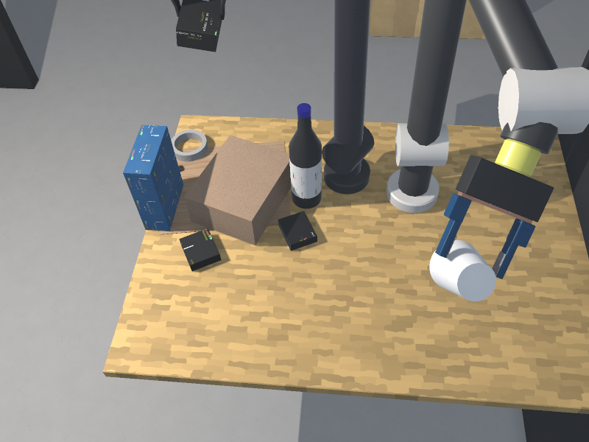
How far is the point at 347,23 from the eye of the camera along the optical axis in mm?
1141

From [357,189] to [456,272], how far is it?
2.060ft

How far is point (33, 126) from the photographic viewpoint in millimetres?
2640

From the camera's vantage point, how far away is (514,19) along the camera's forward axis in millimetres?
887

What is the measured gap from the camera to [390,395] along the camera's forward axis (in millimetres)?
1195

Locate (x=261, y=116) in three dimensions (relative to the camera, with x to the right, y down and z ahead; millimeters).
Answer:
(-146, -464, 2624)

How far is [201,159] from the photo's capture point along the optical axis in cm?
159.7

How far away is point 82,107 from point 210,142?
52.47 inches

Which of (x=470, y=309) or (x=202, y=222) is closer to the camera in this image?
(x=470, y=309)

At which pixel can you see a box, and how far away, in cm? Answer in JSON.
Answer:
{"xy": [240, 189], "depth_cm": 139.9}

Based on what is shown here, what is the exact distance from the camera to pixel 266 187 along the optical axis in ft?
4.594

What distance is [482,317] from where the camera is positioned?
1.282 meters

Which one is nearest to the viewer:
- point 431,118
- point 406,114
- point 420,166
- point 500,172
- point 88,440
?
point 500,172

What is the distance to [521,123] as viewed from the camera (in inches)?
33.84

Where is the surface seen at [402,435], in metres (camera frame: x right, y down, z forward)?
(0.322, 0.639, 1.760)

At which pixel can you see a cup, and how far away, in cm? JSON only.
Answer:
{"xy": [463, 272], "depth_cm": 88.3}

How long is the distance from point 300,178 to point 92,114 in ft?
5.333

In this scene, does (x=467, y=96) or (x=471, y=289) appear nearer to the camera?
(x=471, y=289)

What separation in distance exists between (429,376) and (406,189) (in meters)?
0.458
